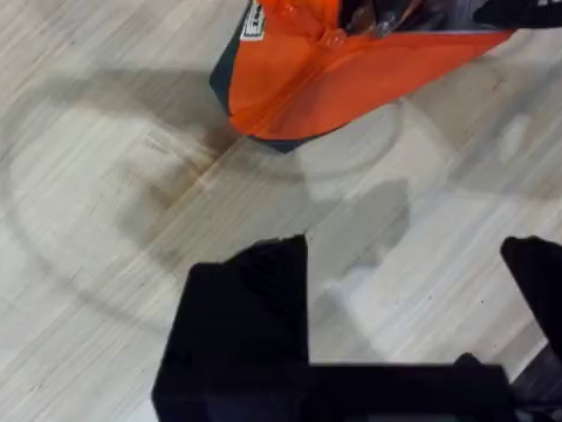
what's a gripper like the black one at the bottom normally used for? it's used for grabbing, holding and moving objects.
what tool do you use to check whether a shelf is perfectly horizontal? a spirit level
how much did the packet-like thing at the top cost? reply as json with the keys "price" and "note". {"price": null, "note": "can't tell the price from the photo"}
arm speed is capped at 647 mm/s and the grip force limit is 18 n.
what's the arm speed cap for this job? the arm speed is capped at 647 mm/s.
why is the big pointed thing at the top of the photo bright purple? it isn't purple, it's orange with a dark green edge.
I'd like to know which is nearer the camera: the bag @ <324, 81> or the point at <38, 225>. bag @ <324, 81>
